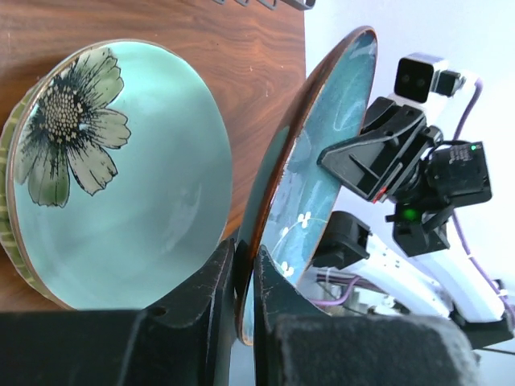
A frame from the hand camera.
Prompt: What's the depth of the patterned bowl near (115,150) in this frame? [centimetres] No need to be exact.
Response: 21 centimetres.

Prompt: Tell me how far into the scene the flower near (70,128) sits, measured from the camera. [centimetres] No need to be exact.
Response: 18 centimetres.

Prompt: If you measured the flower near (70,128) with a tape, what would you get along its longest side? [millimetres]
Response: 98 millimetres.

